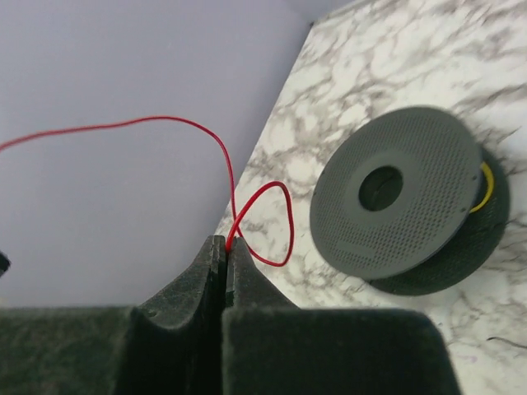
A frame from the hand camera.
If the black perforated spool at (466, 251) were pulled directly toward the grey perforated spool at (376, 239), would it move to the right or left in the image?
left
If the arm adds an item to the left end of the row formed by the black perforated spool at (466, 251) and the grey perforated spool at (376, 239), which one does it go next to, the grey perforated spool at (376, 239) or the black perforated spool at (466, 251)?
the grey perforated spool
